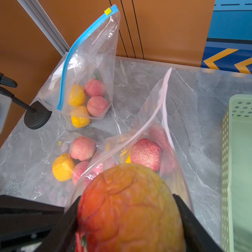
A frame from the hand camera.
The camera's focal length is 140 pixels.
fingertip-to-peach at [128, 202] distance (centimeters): 3.5
